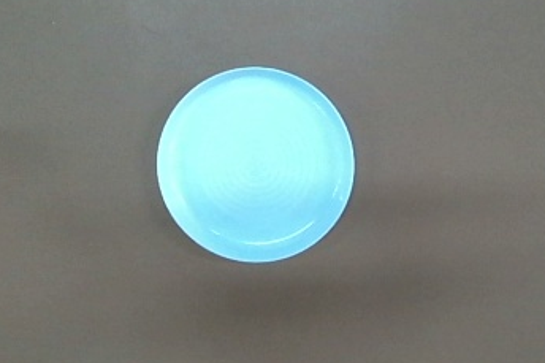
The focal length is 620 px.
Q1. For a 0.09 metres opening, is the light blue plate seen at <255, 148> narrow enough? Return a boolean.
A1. false

